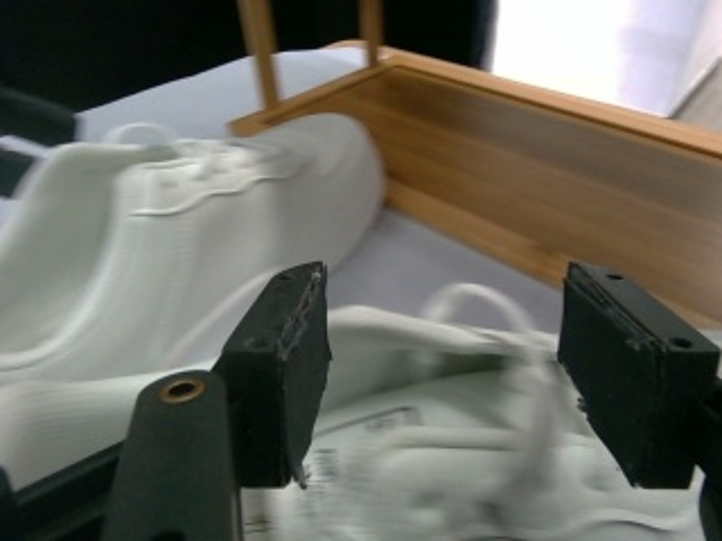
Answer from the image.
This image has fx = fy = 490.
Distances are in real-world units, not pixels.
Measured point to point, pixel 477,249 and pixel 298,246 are 0.111 m apart.
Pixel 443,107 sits 0.448 m from the camera.
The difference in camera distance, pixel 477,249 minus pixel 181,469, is 0.246 m.
